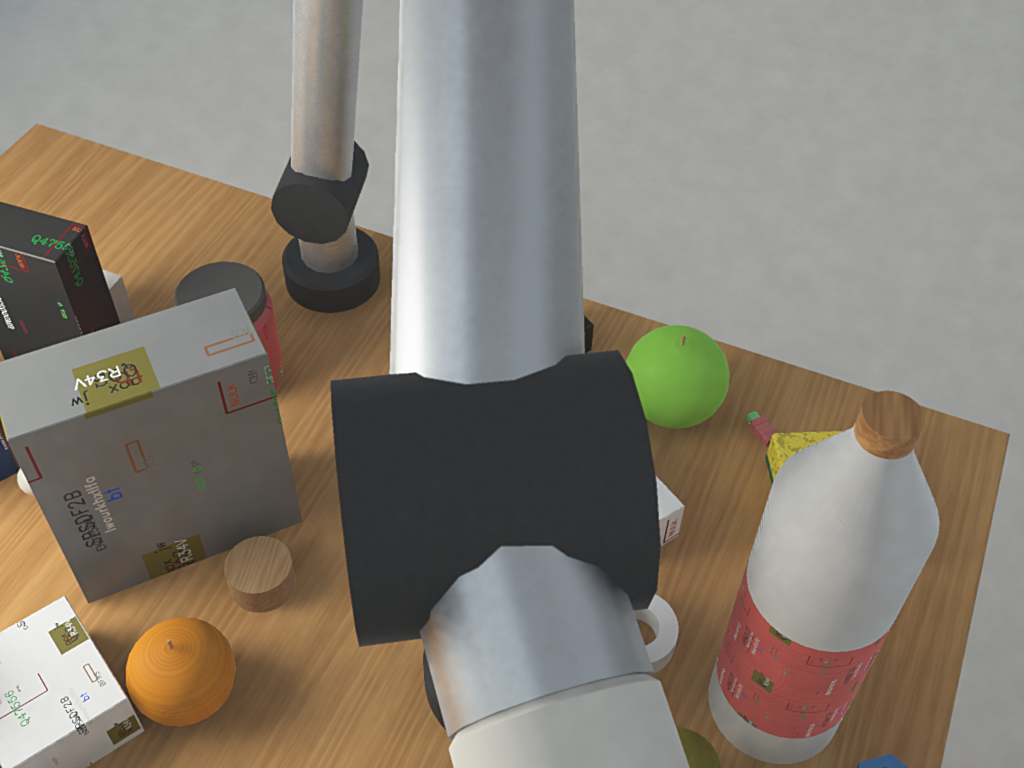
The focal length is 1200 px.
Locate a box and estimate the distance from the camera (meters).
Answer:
(152, 442), 0.762 meters

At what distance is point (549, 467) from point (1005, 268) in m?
2.105

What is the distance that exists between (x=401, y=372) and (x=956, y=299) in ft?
6.525

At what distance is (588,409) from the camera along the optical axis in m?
0.359

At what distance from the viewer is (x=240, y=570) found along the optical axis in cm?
84.0

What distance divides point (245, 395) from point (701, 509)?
0.357 m

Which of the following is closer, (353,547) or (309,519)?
(353,547)

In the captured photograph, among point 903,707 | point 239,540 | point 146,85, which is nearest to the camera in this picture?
point 903,707

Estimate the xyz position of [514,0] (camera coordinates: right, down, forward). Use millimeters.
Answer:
(1, -133, 416)

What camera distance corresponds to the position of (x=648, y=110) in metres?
2.522

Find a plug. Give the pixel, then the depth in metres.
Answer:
[760, 428], 0.952 metres

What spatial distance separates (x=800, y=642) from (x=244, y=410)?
37.5cm

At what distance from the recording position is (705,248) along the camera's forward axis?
2.254 meters

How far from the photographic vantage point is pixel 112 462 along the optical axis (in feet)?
2.489

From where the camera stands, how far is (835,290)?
218.8cm

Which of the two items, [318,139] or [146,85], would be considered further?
[146,85]

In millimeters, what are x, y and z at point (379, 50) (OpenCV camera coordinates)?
(-292, -735, 2643)

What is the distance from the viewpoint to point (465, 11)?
414 mm

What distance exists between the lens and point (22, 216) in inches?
33.67
